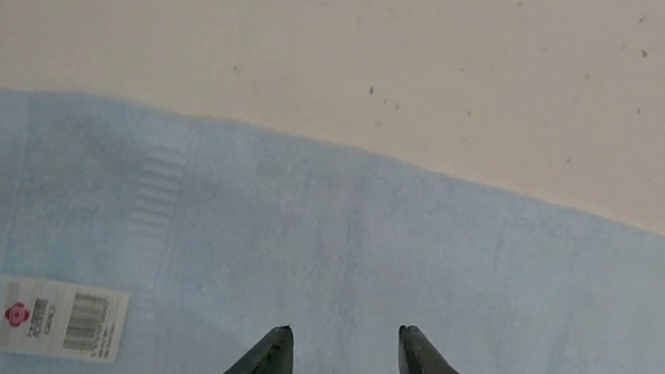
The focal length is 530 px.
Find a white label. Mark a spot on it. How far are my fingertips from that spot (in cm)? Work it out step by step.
Where the fingertips would meet: pixel (347, 333), depth ~ 14.8 cm
White label: pixel (62, 319), depth ~ 23.0 cm
Forward = object depth - fingertip depth = 23.0 - 14.8 = 8.2 cm
Right of the fingertips ~ -13.1 cm
Down from the fingertips ~ 0.8 cm
Distance = sqrt(forward**2 + right**2 + down**2) = sqrt(8.2**2 + (-13.1)**2 + 0.8**2) = 15.5 cm
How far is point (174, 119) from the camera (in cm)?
25.4
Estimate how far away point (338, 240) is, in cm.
29.0
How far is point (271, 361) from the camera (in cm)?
11.4
